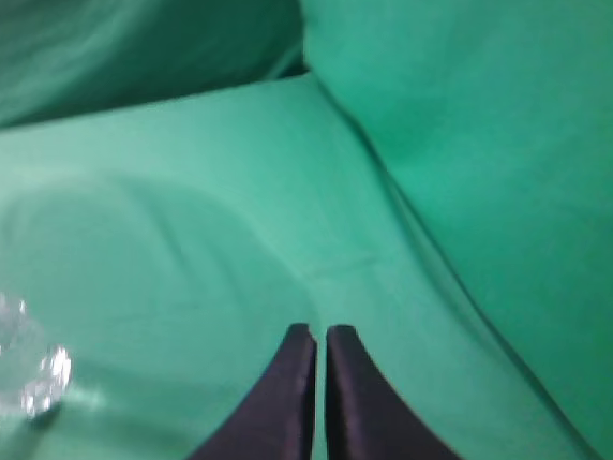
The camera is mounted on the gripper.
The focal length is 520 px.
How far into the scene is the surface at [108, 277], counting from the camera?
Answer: Somewhere near 48.9 centimetres.
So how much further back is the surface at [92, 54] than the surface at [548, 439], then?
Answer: Close to 29.9 centimetres.
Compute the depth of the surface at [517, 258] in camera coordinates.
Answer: Close to 35.4 centimetres.
